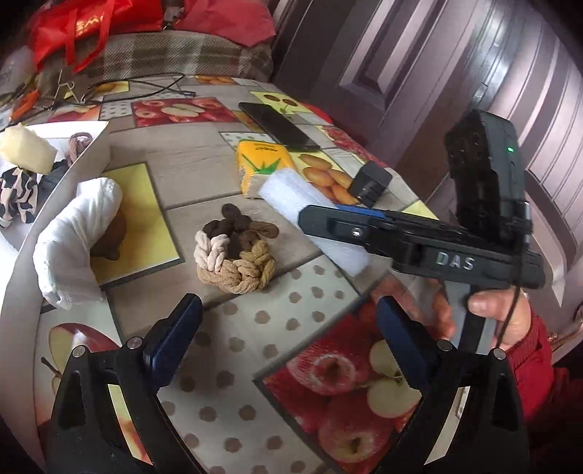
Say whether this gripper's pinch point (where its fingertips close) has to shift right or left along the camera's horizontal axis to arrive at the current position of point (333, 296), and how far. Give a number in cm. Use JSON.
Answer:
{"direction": "right", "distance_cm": 3.3}

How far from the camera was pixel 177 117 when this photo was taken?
251 mm

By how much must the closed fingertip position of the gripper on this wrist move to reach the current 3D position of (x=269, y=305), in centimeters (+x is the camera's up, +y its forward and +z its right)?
(-0.7, 0.6, -1.2)

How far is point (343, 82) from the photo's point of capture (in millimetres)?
633

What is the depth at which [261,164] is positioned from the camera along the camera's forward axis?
0.619 ft

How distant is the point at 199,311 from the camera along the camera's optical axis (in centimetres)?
10.4

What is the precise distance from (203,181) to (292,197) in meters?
0.097

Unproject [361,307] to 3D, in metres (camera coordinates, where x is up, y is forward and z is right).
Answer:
(-0.053, 0.162, 0.057)

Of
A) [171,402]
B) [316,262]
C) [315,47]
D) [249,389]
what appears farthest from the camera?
[315,47]

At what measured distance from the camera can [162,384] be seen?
6.0cm

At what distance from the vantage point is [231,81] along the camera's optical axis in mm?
435

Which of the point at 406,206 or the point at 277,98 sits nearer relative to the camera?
the point at 406,206

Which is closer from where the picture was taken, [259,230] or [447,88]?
[259,230]

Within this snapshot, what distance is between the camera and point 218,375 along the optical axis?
0.097 m

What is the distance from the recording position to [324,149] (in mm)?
342

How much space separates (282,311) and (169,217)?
4.12 inches

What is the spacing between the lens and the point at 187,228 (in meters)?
0.151

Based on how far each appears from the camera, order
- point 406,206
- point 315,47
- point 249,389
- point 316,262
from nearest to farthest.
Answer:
point 249,389 → point 316,262 → point 406,206 → point 315,47

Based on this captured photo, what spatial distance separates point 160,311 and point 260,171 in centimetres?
13.1

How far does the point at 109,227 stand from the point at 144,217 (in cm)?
2.9

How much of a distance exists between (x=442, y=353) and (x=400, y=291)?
141 mm

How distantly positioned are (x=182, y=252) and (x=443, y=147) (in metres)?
0.532

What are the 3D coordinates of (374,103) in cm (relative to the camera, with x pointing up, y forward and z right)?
(43.3, 58.5, 27.7)

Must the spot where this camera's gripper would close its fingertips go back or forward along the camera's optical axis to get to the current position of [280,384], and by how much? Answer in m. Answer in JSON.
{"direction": "back", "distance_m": 0.026}

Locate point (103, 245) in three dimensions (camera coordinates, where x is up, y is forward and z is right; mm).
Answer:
(-4, 111, -122)

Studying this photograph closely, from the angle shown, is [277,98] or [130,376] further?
[277,98]

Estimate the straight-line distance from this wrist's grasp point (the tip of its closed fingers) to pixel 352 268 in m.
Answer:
0.050
